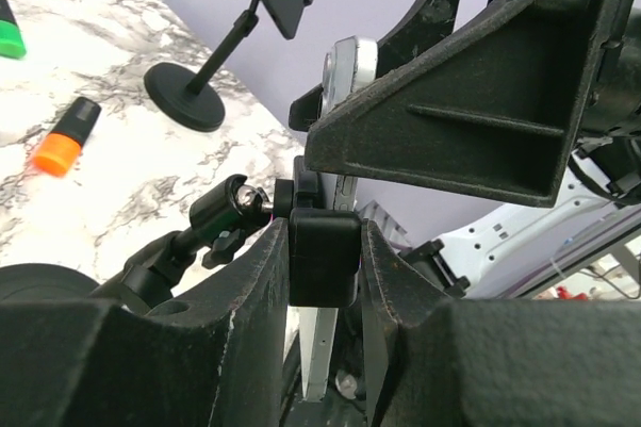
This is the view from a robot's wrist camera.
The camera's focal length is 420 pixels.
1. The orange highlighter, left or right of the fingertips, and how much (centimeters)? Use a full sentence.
The lateral move that lines the hand up with the orange highlighter is 23.3 cm left.
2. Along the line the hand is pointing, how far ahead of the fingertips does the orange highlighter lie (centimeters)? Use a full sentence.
The along-axis distance from the fingertips to the orange highlighter works out to 16.1 cm.
